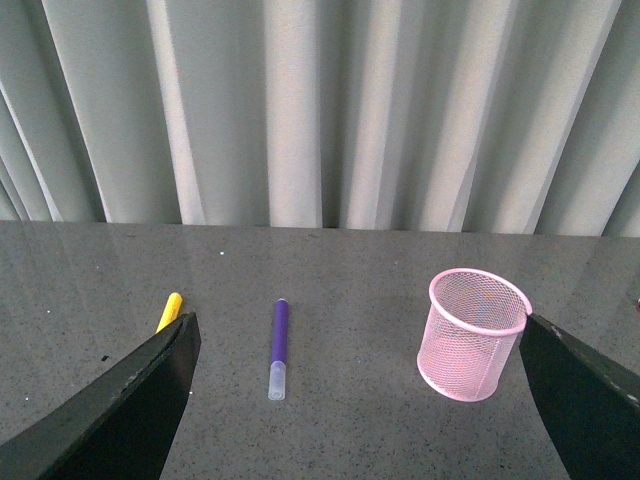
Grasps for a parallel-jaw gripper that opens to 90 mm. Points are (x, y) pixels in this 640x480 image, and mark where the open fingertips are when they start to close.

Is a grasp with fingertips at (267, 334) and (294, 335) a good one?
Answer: Yes

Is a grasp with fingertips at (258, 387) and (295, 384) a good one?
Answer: No

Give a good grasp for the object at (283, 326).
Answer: [[263, 344], [296, 345]]

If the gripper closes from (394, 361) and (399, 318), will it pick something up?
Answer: No

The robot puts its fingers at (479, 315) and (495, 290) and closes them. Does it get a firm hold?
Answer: Yes

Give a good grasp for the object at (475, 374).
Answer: [[416, 313], [513, 359]]

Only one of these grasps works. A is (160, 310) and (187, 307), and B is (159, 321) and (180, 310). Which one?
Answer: A

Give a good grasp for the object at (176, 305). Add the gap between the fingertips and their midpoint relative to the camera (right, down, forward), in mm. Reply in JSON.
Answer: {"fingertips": [[158, 311], [187, 313]], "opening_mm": 35, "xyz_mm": [-173, 78, 467]}

